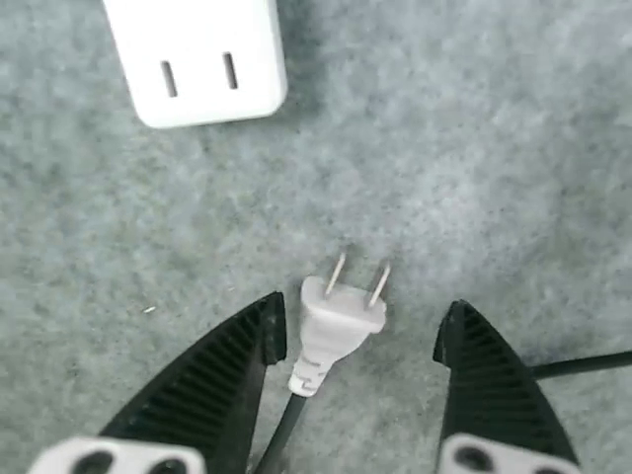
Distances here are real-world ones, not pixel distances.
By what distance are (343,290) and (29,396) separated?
0.117 m

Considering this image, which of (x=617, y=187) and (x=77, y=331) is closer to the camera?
(x=617, y=187)

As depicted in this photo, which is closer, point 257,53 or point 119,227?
point 257,53

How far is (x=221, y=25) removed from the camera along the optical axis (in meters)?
0.084

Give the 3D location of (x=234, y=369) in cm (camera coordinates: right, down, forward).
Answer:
(-2.0, 2.9, 9.8)

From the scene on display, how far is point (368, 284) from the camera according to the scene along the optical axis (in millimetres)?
132

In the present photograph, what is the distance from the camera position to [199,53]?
0.086 m

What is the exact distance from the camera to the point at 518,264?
0.128 m

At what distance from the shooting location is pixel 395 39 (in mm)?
102

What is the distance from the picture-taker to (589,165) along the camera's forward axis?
115mm

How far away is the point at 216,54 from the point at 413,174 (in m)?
0.057

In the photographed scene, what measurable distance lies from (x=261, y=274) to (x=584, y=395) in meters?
0.116

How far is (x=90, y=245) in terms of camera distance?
5.02 inches

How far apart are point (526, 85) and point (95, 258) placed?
0.124 meters

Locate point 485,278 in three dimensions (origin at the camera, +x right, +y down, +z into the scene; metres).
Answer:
(0.047, 0.012, 0.130)

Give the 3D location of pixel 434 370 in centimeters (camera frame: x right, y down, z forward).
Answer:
(3.6, 4.4, 14.6)

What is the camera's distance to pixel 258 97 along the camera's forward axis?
3.54 inches

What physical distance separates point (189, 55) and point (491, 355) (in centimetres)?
9.0

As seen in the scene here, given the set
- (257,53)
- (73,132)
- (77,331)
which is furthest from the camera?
(77,331)

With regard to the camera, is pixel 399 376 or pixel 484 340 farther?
pixel 399 376

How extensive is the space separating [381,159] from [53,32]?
3.26 inches

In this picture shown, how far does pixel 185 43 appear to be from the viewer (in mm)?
85

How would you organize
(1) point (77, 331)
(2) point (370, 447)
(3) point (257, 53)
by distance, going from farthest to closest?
1. (2) point (370, 447)
2. (1) point (77, 331)
3. (3) point (257, 53)
